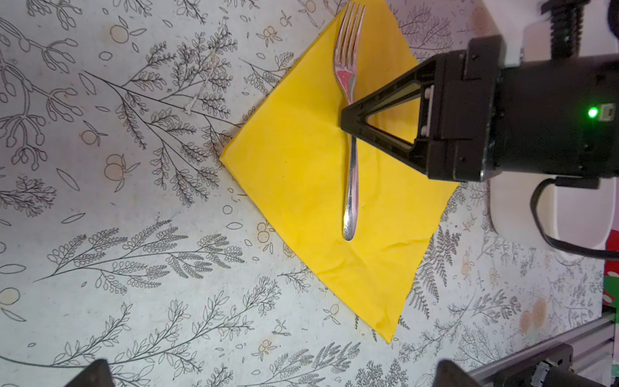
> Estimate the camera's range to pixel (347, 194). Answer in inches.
I'd say 10.3 in.
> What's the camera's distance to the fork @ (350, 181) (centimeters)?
About 26.1 cm from the camera.
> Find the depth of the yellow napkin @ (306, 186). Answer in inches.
9.4 in or so.
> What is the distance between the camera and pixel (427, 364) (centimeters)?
The depth is 34.0 cm.
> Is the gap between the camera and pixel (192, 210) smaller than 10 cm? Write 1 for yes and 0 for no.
0
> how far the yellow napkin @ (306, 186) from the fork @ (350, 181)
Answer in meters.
They're about 0.040 m apart.
